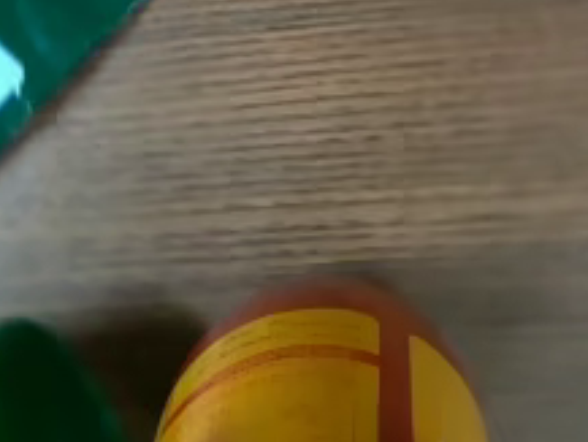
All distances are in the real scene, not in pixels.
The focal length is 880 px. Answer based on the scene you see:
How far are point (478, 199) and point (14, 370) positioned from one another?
104 millimetres

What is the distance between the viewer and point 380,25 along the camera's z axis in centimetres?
19.6

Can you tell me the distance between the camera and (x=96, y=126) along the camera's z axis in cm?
20.4

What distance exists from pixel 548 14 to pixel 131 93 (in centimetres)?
9.6

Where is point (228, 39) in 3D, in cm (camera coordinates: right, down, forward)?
(-1.5, -4.1, 19.9)

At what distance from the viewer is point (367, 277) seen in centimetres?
20.2

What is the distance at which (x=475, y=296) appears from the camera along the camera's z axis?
0.659 feet

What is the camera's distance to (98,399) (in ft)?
0.613

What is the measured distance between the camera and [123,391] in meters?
0.210

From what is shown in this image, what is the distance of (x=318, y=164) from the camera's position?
200mm

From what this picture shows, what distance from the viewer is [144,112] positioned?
20.2 centimetres

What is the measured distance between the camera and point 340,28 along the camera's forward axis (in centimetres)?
19.7

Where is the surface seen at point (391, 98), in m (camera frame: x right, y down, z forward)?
(0.022, -0.028, 0.197)

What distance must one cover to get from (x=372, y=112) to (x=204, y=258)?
0.168ft

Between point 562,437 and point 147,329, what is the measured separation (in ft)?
0.326

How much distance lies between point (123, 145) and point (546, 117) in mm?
96

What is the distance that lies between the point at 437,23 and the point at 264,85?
0.041m

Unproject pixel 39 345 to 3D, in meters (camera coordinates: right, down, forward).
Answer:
(-0.050, 0.024, 0.174)
